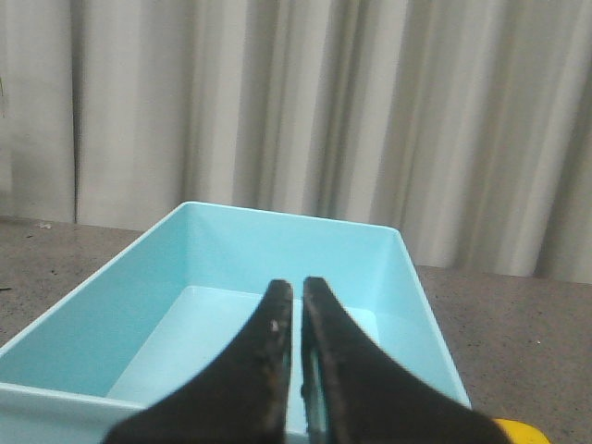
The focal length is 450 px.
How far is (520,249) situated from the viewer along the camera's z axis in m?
0.670

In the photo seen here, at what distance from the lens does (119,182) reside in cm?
65.4

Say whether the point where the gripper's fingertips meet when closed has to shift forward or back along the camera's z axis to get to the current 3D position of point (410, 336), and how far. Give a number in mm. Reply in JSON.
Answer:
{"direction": "forward", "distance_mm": 232}

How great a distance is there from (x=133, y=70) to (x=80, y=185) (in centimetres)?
18.4

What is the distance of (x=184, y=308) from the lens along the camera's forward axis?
0.469m

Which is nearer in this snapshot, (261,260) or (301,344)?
(301,344)

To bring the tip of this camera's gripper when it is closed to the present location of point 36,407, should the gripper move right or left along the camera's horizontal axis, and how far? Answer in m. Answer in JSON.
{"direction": "left", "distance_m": 0.120}

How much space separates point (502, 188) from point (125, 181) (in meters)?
0.545

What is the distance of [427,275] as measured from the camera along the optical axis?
680 millimetres

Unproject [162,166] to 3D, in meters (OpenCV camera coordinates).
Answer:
(-0.191, -0.052, 0.648)

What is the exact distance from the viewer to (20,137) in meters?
0.630

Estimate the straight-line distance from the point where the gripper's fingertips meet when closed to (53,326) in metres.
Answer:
0.206

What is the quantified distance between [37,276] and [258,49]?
0.391 metres

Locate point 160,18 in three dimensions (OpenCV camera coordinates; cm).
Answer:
(-17.7, -24.0, 59.7)

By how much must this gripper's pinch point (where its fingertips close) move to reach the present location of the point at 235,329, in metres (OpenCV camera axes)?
(-0.059, 0.090, 0.329)

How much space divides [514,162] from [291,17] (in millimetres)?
375

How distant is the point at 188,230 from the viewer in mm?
497

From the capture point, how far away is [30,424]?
218 millimetres

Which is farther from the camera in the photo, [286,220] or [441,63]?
[441,63]

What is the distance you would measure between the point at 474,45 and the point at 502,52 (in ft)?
0.138

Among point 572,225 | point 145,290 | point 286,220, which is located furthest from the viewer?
point 572,225

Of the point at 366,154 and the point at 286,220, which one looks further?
the point at 366,154

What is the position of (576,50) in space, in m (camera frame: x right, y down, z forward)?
(0.361, -0.198, 0.594)

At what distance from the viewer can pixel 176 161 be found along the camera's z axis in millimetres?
659

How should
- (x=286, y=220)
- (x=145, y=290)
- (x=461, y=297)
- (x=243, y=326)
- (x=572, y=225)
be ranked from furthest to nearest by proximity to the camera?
(x=572, y=225)
(x=461, y=297)
(x=286, y=220)
(x=145, y=290)
(x=243, y=326)

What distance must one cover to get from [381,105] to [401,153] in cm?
8.3

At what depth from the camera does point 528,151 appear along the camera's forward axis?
64.4cm
